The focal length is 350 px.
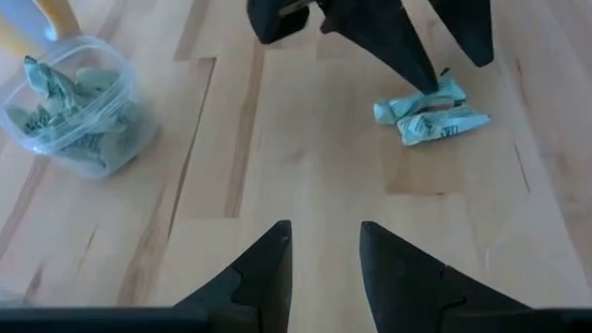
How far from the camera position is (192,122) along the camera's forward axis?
0.263 m

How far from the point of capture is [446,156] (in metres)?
0.208

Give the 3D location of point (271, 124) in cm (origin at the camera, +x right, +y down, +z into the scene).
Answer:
(-1.8, -3.0, 24.8)

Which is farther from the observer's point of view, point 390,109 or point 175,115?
point 175,115

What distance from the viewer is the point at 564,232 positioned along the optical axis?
0.172m

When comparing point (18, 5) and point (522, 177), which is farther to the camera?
point (18, 5)

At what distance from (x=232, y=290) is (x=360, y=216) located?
142 millimetres

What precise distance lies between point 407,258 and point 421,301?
1.4 cm

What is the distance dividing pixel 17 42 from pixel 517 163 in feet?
1.341

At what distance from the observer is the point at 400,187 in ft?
0.665

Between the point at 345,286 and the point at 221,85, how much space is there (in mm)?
185

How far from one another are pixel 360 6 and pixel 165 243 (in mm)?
176

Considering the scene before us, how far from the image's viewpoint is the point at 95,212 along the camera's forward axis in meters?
0.233

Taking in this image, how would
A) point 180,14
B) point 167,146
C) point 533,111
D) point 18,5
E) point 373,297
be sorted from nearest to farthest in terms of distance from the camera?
point 373,297 → point 533,111 → point 167,146 → point 18,5 → point 180,14

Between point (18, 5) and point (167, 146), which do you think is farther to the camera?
point (18, 5)

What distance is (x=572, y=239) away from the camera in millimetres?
170

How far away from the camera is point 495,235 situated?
7.00 inches

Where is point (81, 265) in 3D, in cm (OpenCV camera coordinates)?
(-13.3, 6.1, 21.2)

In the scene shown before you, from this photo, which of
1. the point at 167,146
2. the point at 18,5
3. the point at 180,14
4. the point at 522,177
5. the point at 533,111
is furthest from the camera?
the point at 180,14

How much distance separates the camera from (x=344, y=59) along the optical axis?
0.271 meters

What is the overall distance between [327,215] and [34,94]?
222 mm

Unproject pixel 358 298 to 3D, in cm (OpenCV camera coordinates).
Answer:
(3.1, 6.6, 17.3)

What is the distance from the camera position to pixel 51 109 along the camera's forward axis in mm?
217
